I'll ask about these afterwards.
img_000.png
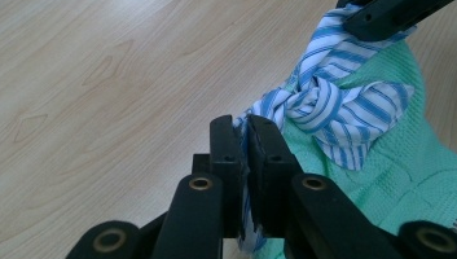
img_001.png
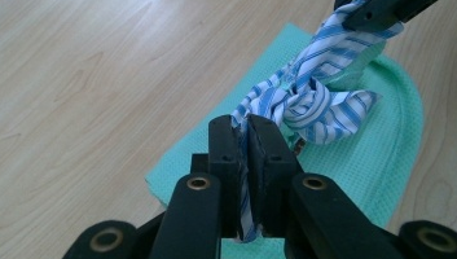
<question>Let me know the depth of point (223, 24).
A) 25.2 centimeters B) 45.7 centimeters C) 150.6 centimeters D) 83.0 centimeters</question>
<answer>A)</answer>
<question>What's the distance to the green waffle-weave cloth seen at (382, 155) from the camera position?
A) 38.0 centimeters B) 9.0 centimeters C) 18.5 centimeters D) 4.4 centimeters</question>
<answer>C)</answer>
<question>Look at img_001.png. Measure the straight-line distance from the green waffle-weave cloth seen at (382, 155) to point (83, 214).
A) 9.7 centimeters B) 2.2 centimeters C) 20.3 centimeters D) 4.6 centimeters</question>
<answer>C)</answer>
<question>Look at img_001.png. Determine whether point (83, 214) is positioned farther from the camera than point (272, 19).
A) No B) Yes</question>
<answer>A)</answer>
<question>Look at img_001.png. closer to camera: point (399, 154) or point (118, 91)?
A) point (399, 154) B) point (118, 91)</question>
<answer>A)</answer>
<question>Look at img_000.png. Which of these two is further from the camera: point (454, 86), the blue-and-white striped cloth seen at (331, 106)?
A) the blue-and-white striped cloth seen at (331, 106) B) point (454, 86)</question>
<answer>B)</answer>
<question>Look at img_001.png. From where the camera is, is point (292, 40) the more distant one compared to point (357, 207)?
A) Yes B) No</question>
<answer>A)</answer>
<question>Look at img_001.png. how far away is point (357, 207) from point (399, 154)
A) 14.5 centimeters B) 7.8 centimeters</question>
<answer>A)</answer>
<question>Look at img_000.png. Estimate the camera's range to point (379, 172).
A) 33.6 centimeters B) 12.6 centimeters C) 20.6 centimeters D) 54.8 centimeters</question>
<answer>C)</answer>
